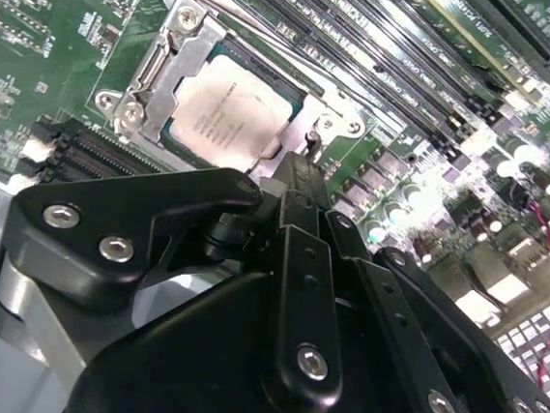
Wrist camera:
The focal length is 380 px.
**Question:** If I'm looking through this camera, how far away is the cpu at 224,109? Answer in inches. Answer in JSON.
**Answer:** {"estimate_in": 6.3}

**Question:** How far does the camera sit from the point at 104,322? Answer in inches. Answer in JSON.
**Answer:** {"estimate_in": 2.8}

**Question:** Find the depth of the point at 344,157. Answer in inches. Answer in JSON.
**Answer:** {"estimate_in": 7.1}

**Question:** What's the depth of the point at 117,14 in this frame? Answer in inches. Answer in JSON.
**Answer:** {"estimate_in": 5.8}

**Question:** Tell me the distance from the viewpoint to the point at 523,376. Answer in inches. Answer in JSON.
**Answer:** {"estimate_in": 3.7}

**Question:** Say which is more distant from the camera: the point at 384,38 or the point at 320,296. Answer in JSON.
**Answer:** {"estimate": "point at 384,38"}

